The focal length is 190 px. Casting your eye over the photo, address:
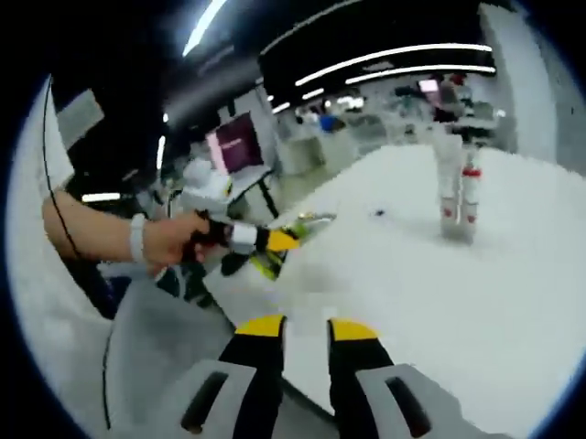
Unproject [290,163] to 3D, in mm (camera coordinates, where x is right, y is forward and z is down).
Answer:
(-271, 3533, -1257)

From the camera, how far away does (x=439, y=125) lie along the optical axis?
1.587 metres

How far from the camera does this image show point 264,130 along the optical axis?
3936 mm

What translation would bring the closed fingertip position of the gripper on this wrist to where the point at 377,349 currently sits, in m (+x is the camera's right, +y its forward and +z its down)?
(0.023, -0.053, 0.002)

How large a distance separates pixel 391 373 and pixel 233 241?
225 millimetres

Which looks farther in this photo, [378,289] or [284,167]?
[284,167]

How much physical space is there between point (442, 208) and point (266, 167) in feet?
1.909

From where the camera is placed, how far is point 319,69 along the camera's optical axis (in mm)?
3647

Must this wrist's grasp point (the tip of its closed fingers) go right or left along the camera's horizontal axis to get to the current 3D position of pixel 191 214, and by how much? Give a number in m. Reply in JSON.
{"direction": "left", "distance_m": 0.164}

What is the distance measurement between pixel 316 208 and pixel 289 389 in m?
0.486

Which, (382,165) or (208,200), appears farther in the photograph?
(382,165)

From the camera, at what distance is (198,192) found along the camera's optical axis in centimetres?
22.8

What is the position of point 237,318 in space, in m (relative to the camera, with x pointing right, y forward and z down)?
(-0.124, 0.316, 0.165)

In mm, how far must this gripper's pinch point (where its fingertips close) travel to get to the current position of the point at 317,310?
171

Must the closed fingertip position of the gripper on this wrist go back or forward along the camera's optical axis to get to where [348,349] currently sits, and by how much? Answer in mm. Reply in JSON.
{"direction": "back", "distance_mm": 52}

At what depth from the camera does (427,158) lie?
0.674 m

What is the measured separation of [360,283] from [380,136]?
1872 mm

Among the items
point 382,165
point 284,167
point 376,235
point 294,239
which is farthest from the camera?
point 284,167

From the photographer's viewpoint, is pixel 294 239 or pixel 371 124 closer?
pixel 294 239

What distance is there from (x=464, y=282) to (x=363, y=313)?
16.7cm

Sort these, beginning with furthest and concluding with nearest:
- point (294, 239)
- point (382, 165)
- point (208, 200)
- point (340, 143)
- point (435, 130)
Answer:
point (340, 143), point (435, 130), point (382, 165), point (294, 239), point (208, 200)

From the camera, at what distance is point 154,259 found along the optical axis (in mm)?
209

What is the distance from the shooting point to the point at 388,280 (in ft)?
0.925

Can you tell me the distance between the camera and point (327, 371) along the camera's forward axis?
193 millimetres

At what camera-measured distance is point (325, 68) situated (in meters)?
3.593

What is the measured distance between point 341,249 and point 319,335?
18.9 centimetres

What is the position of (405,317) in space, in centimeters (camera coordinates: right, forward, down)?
(13.4, 21.7, 11.9)
